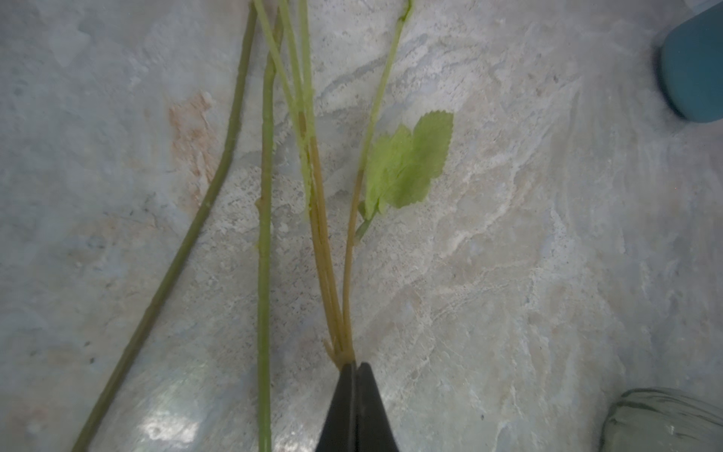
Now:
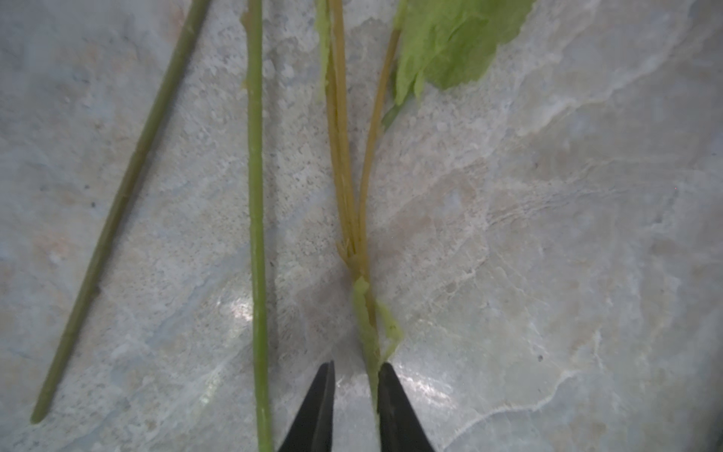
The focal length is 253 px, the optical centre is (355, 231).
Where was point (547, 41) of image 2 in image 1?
[447, 199]
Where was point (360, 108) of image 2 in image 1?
[338, 249]
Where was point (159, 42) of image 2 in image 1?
[177, 212]
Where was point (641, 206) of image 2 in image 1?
[516, 293]
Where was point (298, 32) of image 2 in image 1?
[290, 200]
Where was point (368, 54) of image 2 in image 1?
[340, 212]
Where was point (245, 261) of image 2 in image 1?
[247, 388]
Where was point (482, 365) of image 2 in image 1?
[444, 435]
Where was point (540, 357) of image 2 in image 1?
[482, 416]
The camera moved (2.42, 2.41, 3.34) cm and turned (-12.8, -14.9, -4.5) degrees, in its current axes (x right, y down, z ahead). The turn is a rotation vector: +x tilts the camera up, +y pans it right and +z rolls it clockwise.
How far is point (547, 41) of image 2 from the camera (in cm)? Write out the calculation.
Same point in image 1: (447, 199)
Lens distortion: small, but non-square pixels can throw off triangulation
Estimated depth ≈ 10.0 cm
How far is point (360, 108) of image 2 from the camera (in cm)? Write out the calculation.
Same point in image 1: (338, 249)
Lens distortion: small, but non-square pixels can throw off triangulation
Estimated depth ≈ 9.8 cm
